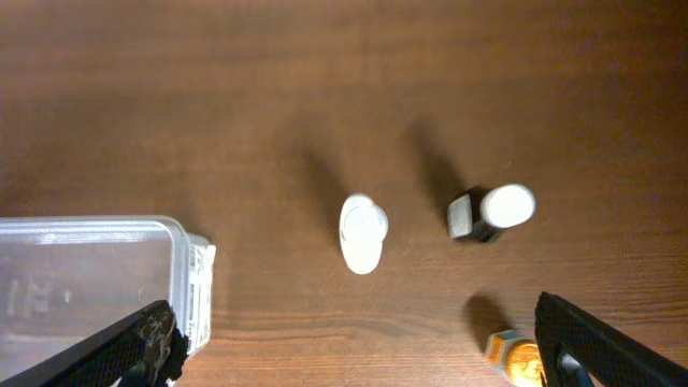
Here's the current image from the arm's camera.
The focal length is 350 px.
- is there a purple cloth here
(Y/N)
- N
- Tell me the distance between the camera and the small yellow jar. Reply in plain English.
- It's about 295 mm away.
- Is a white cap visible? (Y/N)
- Y
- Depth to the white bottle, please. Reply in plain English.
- I'd estimate 234 mm.
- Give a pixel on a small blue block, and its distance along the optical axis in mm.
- I can't find the small blue block in this picture.
